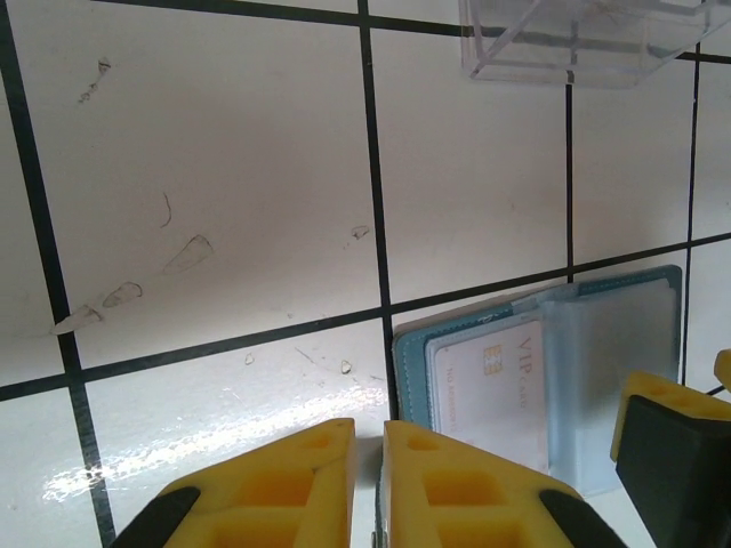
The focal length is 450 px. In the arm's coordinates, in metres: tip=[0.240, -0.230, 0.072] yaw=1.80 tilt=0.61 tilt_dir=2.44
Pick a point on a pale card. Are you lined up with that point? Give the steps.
Pale card: at (486, 383)
Where the gripper would land if lowered straight down: (274, 360)
Error right in the picture ≈ 0.086 m
Error up in the picture ≈ -0.020 m
Picture right, in the arm's axes = (cos(yaw), sin(yaw)) = (cos(1.80), sin(1.80)) = (-0.227, 0.974)
Picture up, in the arm's axes = (-sin(yaw), cos(yaw)) = (-0.974, -0.227)
Move = error right * picture right + error up * picture up = 0.086 * (-0.227, 0.974) + (-0.020) * (-0.974, -0.227) = (0.000, 0.088) m
New position = tip + move = (0.240, -0.230) + (0.000, 0.088) = (0.240, -0.142) m
Distance to move = sqrt(0.000^2 + 0.088^2) = 0.088 m
Lined up (within 0.02 m)? 0.088 >= 0.02, so no
